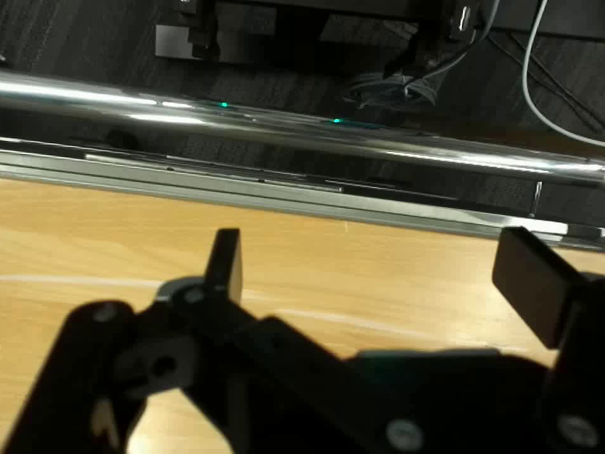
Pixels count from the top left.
Q: In the actual world, point (242,67) is how far from point (123,271)?
(A) 128.5 cm
(B) 91.0 cm
A: B
Q: In the actual world, point (374,275) is how far from point (454,328)?
(A) 6.8 cm
(B) 2.4 cm
(C) 3.4 cm
(D) 4.8 cm
A: A
Q: In the actual world, point (602,252) is how far from point (569,122)?
(A) 353.2 cm
(B) 108.0 cm
(C) 195.3 cm
(D) 638.8 cm
A: B
Q: Point (467,182) is how far from the camera?
(A) 508.2 cm
(B) 54.1 cm
(C) 240.8 cm
(D) 114.1 cm
A: D
Q: Depth estimate for point (123,271), please.
(A) 42.3 cm
(B) 29.0 cm
A: B
Q: Is point (242,67) farther from the camera than point (374,275)?
(A) Yes
(B) No
A: A
Q: Say which is nearer to the lens: point (602,252) or point (569,122).
(A) point (602,252)
(B) point (569,122)
A: A
